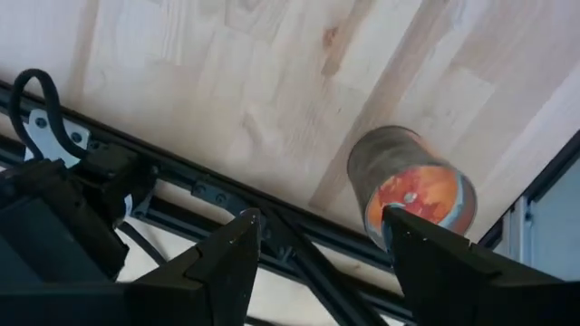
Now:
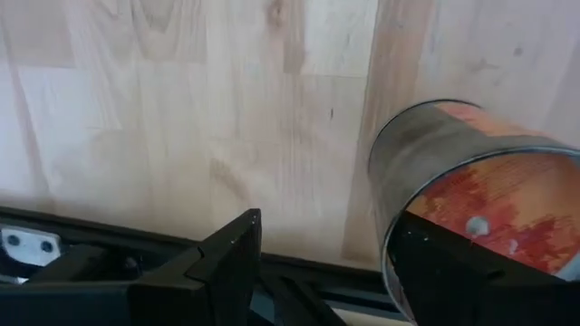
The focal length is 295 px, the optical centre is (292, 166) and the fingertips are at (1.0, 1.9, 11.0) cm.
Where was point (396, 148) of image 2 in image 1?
[380, 148]
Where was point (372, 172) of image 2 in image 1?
[354, 156]
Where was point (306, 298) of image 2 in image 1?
[292, 228]
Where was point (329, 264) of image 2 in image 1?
[297, 207]
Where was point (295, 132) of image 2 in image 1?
[312, 115]
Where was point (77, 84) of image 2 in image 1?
[155, 17]
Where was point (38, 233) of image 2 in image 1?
[71, 124]
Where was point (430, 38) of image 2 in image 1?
[410, 88]
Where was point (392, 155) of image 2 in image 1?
[376, 151]
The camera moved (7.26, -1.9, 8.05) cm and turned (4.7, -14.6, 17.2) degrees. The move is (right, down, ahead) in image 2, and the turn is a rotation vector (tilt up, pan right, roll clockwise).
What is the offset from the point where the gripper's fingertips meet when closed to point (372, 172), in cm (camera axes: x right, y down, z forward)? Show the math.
Same point in image 1: (354, 156)
Lens distortion: small
Corrected for the turn = (354, 156) rotated by (-4.7, 14.6, -17.2) degrees = (435, 149)
Shift in x = 435 - 372 = 63 px
Pixels from centre = 435 - 292 = 143 px
Depth = (focal length · move right - pixels from centre · move ahead) / shift = (295 · 7.26 - 143 · 8.05) / 63 = (2141.7 - 1151.15) / 63 = 990.55 / 63 = 15.7 cm
Right of the camera = (x - centre x) · depth / focal length = (372 - 292) · 15.7 / 295 = 4.3 cm
Down from the camera = (y - centre y) · depth / focal length = (172 - 166) · 15.7 / 295 = 0.3 cm
From the fingertips = (right, down, depth) - fingertips = (4.3, 0.3, 15.7) - (1.0, 1.9, 11.0) = (3.3, -1.6, 4.7) cm
Would closing now pinch that exact spot? no
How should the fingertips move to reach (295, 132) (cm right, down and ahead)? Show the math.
Same point in image 1: (312, 115)
Lens distortion: small
Corrected for the turn = (312, 115) rotated by (-4.7, 14.6, -17.2) degrees = (375, 122)
Shift in x = 375 - 295 = 80 px
Pixels from centre = 375 - 292 = 83 px
Depth = (focal length · move right - pixels from centre · move ahead) / shift = (295 · 7.26 - 83 · 8.05) / 80 = (2141.7 - 668.15) / 80 = 1473.55 / 80 = 18.4 cm
Right of the camera = (x - centre x) · depth / focal length = (295 - 292) · 18.4 / 295 = 0.2 cm
Down from the camera = (y - centre y) · depth / focal length = (132 - 166) · 18.4 / 295 = -2.1 cm
From the fingertips = (right, down, depth) - fingertips = (0.2, -2.1, 18.4) - (1.0, 1.9, 11.0) = (-0.8, -4.0, 7.4) cm
Would closing now pinch that exact spot? no
